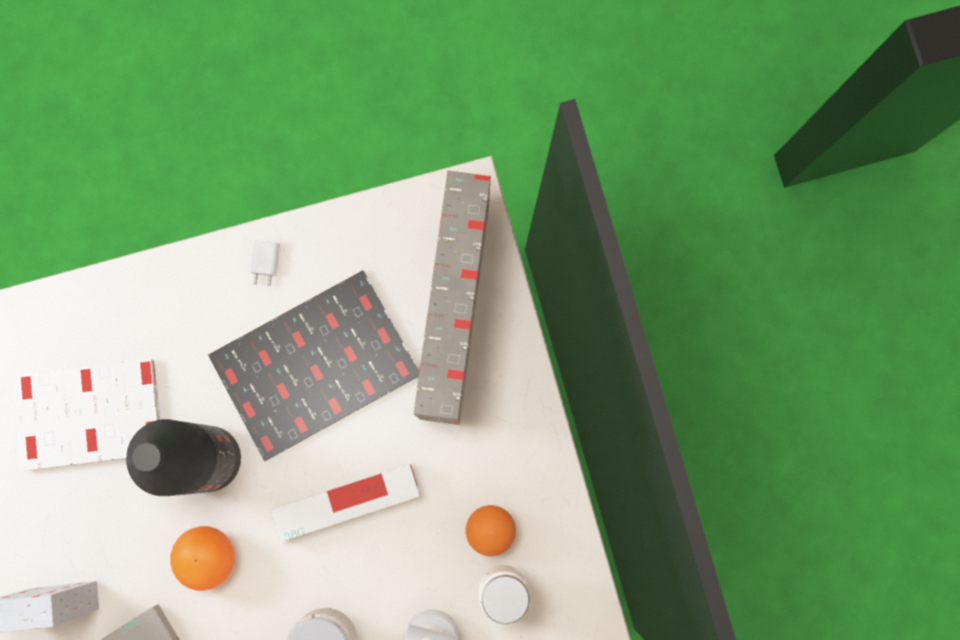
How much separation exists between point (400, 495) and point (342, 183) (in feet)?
3.829

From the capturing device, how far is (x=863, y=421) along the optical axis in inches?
100.91

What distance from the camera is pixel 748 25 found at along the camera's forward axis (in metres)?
2.663

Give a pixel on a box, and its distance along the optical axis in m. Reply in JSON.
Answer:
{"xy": [47, 606], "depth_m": 1.430}

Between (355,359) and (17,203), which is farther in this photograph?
(17,203)

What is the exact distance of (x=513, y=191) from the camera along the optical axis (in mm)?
2616

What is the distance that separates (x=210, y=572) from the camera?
1.542m

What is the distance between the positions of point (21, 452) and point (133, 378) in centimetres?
17.3

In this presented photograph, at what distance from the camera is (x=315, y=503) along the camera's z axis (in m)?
1.585

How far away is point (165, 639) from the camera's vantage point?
1.572m

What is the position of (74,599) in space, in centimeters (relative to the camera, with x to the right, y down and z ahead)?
(-49.9, 34.4, 151.2)

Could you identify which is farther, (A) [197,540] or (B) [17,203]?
(B) [17,203]

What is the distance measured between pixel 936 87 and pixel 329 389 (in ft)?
3.679

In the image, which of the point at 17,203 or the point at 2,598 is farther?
the point at 17,203

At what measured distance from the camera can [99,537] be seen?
5.299ft

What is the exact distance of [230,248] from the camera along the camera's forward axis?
5.451 feet

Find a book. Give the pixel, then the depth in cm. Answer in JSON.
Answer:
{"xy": [82, 412], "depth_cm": 161.5}

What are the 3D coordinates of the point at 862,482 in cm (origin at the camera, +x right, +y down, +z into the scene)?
(79.3, 33.7, 254.8)

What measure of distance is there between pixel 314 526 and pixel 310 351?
0.231 meters
